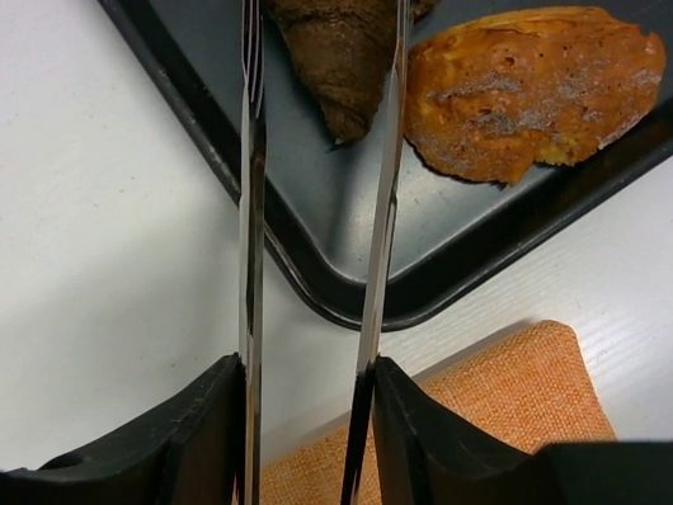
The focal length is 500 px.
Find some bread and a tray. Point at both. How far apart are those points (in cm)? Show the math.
Bread: pixel (516, 89), depth ≈ 17.0 cm
Tray: pixel (461, 231), depth ≈ 20.6 cm
Gap in the image plane ≈ 4.5 cm
Depth gap = 20.6 - 17.0 = 3.6 cm
Total distance = sqrt(gap in the image plane^2 + depth gap^2) = sqrt(4.5^2 + 3.6^2) = 5.8 cm
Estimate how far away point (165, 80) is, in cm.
16.9
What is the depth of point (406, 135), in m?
0.196
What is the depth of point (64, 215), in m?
0.193
